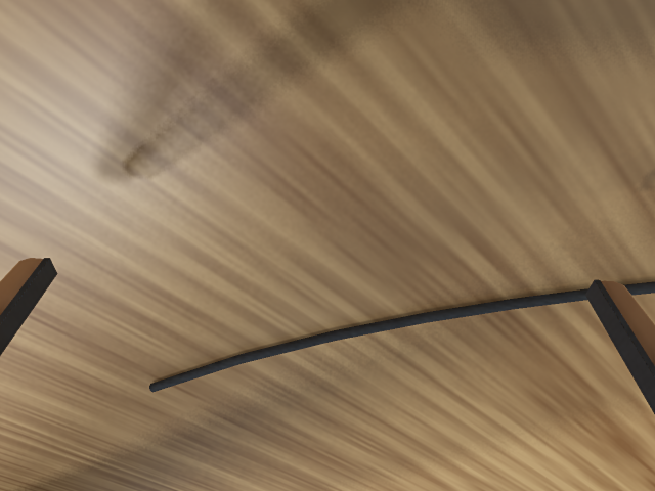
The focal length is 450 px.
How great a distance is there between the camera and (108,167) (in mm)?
100

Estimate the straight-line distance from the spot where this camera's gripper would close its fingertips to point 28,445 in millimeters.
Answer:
163

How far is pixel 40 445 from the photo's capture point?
0.579 feet

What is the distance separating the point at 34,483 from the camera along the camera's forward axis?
197mm

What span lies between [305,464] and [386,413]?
5.0 cm

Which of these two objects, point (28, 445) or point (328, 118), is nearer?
point (328, 118)

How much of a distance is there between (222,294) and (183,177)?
3.7 cm

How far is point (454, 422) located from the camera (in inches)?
6.53

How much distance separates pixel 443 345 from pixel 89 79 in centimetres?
11.6

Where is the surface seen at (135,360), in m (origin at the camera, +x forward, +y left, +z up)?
(0.143, 0.062, -0.037)

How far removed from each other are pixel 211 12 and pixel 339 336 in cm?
8.9

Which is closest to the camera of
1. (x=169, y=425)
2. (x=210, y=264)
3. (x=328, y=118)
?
(x=328, y=118)

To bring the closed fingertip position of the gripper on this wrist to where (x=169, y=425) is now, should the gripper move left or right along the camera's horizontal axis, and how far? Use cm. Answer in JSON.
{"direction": "left", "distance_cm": 5.8}

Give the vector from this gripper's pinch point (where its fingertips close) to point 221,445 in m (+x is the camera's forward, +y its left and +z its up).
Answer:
(0.086, 0.041, -0.073)

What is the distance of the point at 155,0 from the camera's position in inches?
3.11

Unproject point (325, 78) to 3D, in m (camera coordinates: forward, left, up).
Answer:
(0.088, 0.000, 0.033)

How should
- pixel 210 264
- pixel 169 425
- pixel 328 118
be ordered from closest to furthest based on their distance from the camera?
pixel 328 118 < pixel 210 264 < pixel 169 425

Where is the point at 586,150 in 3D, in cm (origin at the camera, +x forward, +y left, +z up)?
(9.7, -5.7, 2.1)

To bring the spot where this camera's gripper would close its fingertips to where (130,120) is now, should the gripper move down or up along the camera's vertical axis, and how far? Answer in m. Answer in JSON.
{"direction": "up", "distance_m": 0.032}

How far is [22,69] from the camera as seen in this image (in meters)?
0.086

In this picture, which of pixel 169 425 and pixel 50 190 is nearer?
pixel 50 190

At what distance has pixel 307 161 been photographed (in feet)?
0.324

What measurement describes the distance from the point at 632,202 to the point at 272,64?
0.291 ft

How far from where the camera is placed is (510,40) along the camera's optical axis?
83 millimetres

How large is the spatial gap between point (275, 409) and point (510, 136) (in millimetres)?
120

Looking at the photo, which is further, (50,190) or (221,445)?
(221,445)

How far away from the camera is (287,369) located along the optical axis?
0.146m
